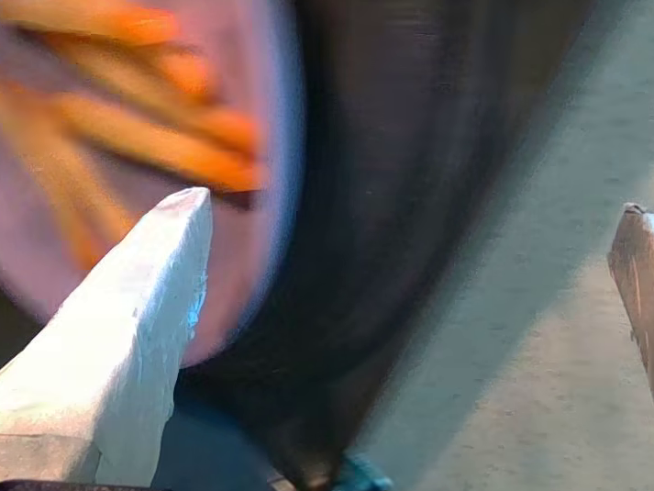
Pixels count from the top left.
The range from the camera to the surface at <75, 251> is 21.1 centimeters.
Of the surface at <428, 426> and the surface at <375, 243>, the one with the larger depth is the surface at <428, 426>.
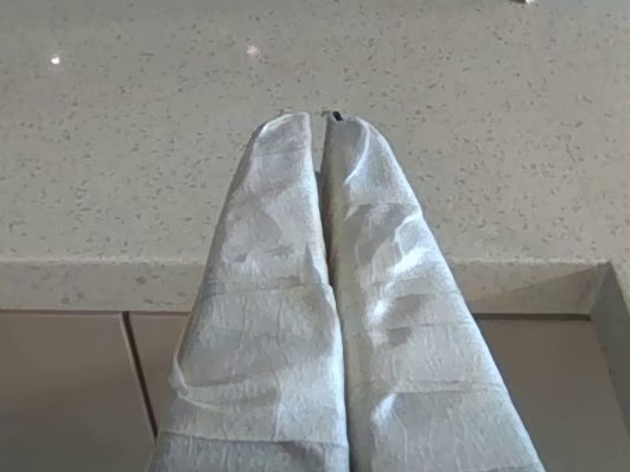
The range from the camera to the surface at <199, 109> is 41.2 centimeters.
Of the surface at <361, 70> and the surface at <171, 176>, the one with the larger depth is the surface at <361, 70>.
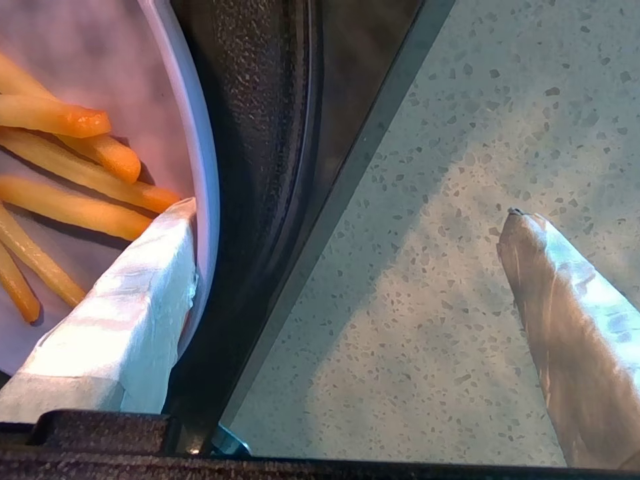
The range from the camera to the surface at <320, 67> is 11.2 centimeters.
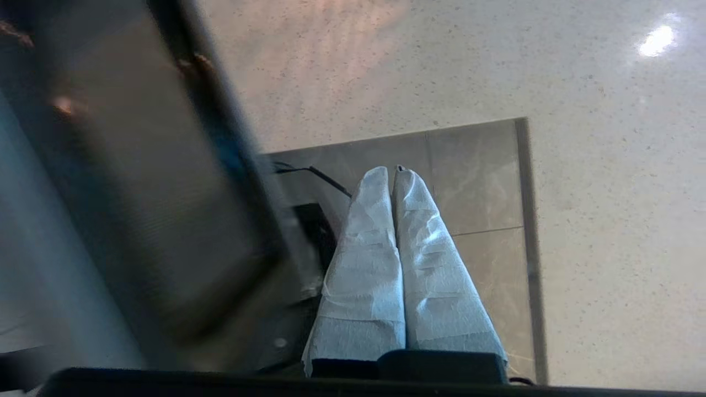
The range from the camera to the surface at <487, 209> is 41.6 centimeters.
